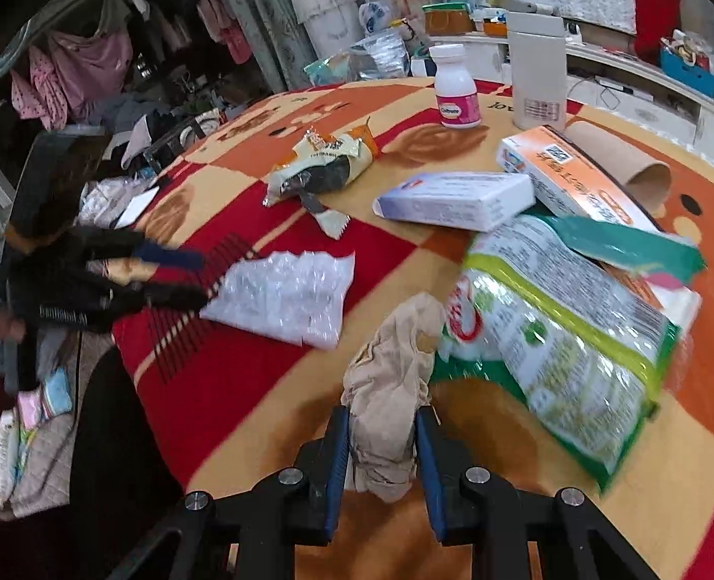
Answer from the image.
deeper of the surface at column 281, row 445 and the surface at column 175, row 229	the surface at column 175, row 229
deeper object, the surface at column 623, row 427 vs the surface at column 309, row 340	the surface at column 309, row 340
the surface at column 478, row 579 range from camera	3.9 centimetres
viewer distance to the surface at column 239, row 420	17.1 centimetres
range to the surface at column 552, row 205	15.1 centimetres
